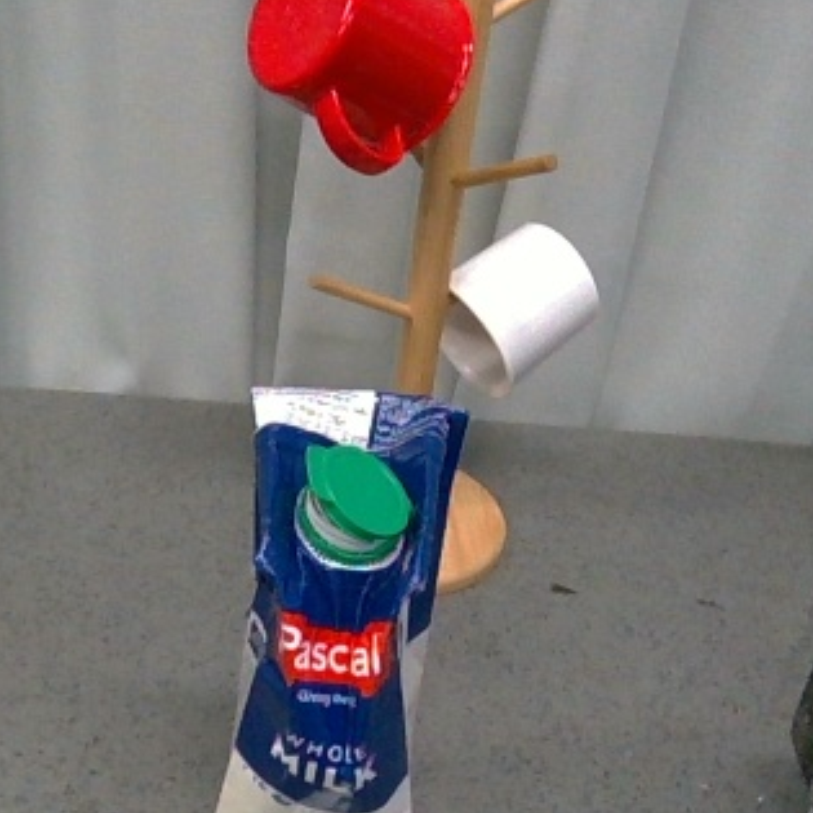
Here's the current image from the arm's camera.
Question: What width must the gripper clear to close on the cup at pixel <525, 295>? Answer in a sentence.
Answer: The estimated width of the cup at pixel <525, 295> is 6.1 cm.

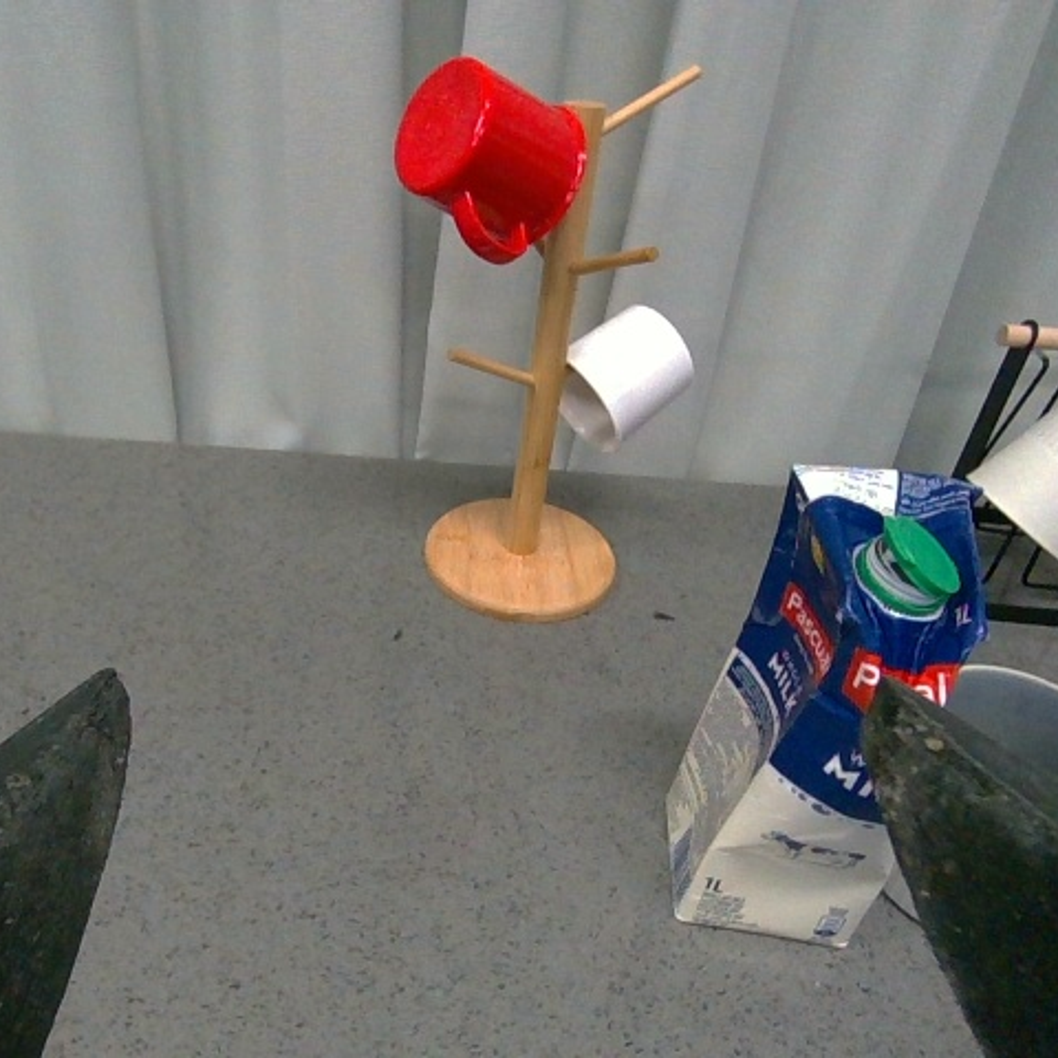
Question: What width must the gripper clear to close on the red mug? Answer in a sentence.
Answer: The estimated width of the red mug is 9.2 cm.

